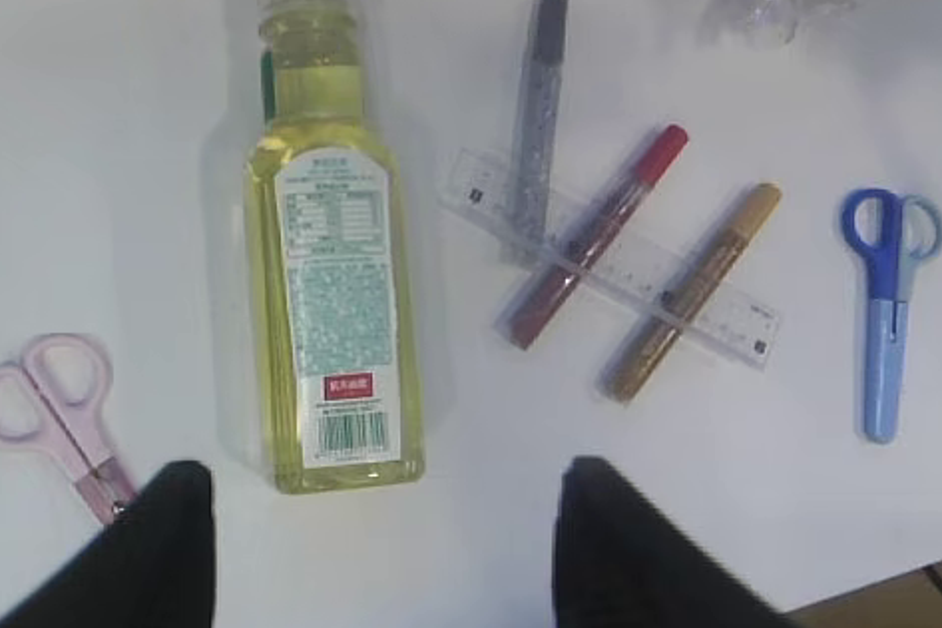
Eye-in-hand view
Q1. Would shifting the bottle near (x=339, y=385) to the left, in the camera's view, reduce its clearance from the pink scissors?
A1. Yes.

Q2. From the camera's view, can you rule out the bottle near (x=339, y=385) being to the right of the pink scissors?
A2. No.

